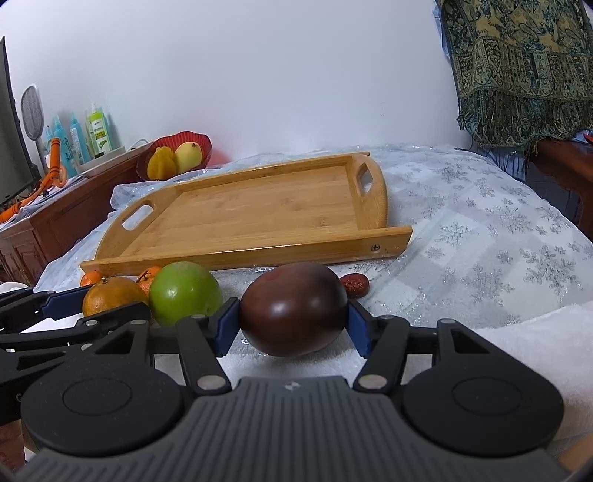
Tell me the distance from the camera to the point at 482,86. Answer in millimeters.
451 mm.
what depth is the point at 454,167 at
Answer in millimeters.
388 mm.
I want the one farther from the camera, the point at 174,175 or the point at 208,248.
The point at 174,175.
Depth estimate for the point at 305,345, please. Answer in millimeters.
119 mm.
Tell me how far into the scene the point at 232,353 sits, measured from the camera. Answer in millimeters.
175 mm.
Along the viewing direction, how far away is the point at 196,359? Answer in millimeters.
68 mm.
